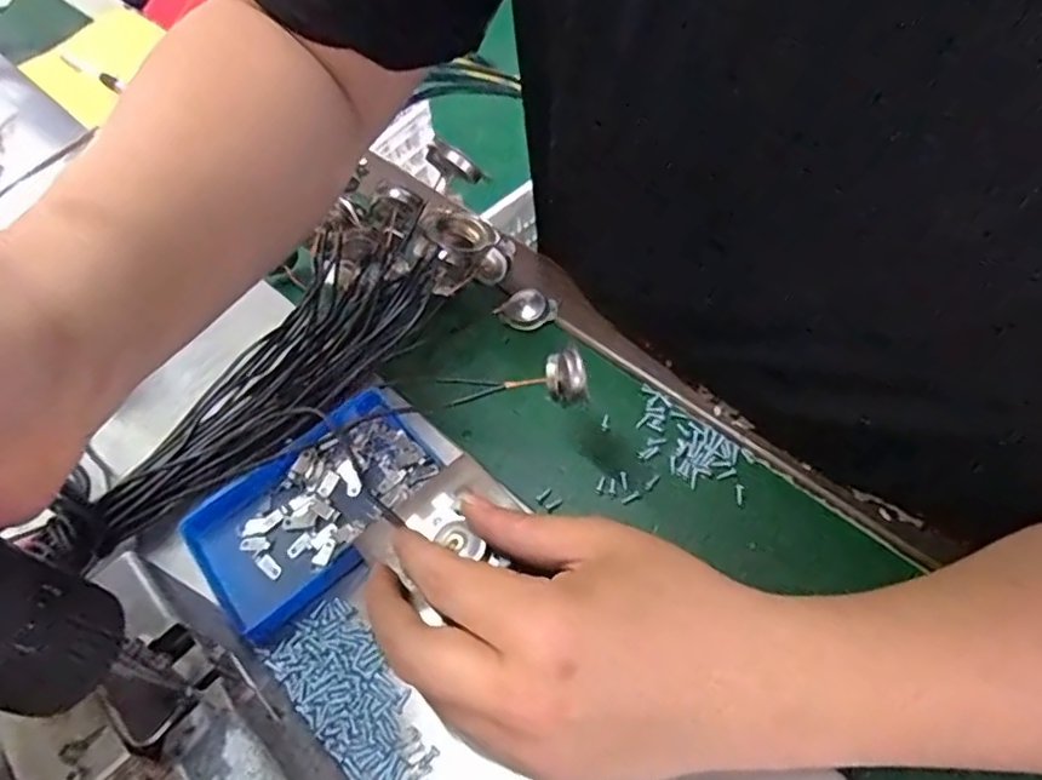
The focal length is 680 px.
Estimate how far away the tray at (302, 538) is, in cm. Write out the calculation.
Endpoints: (215, 593), (409, 427)
Physical size ~ 12.3 cm
Apparent size = sqrt((409 - 215)**2 + (593 - 427)**2) = 255 px
Depth = focal length * physical size / apparent size = 680 * 12.3 / 255 = 32.8 cm
